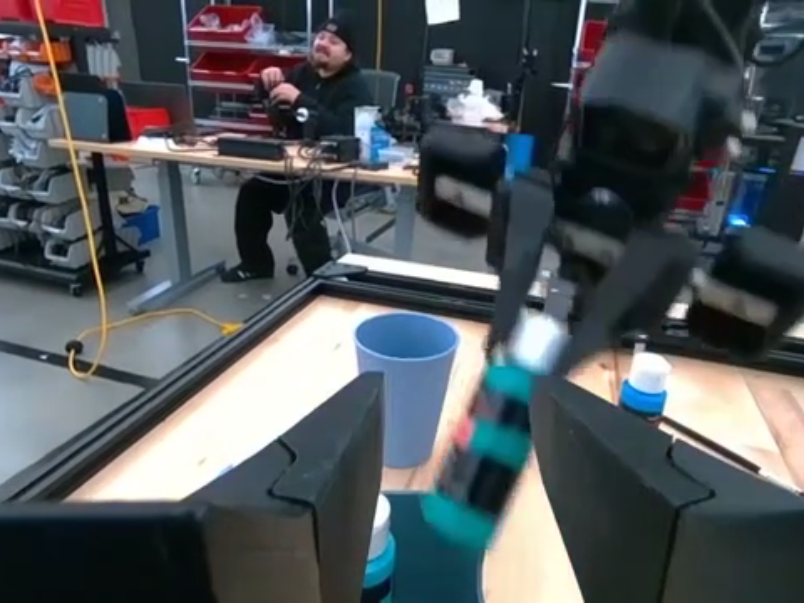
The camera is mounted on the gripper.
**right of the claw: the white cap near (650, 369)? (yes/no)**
Yes.

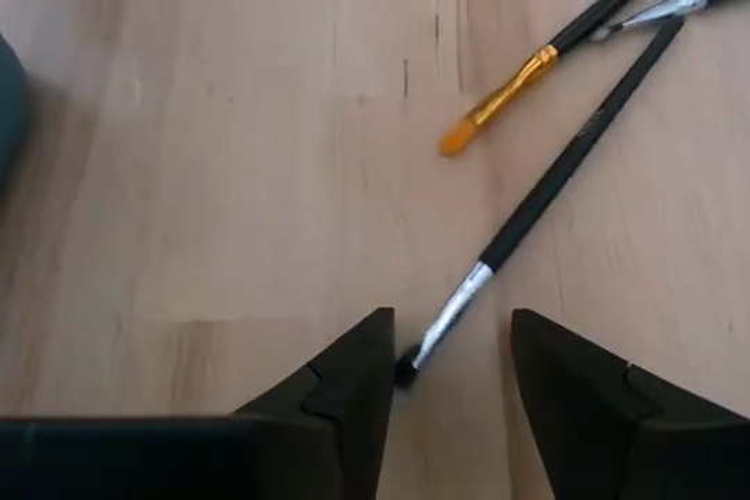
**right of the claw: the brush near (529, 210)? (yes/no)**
Yes.

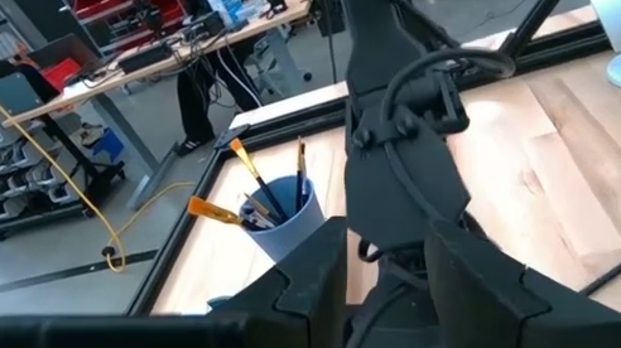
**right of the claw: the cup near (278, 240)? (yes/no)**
No.

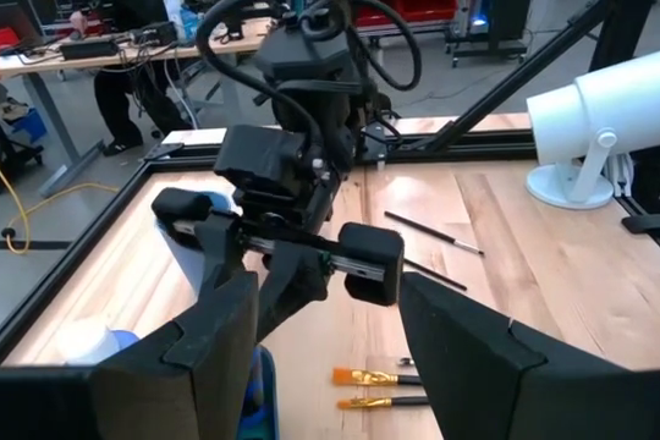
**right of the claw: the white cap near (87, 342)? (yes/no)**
No.

